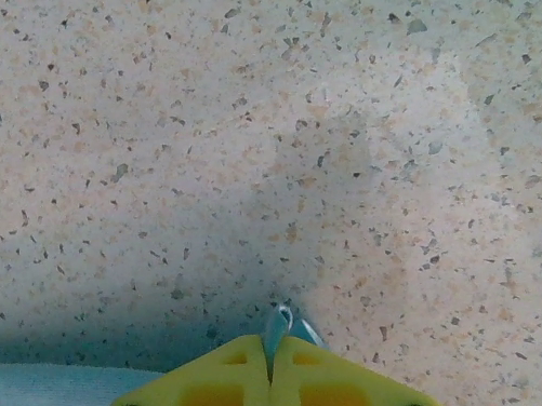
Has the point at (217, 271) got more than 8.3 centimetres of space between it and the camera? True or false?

true

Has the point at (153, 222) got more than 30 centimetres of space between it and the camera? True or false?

false

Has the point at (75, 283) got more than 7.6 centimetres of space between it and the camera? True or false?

true

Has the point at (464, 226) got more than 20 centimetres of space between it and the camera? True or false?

false

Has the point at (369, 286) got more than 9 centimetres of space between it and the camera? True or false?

true

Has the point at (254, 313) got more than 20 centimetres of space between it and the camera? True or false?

false

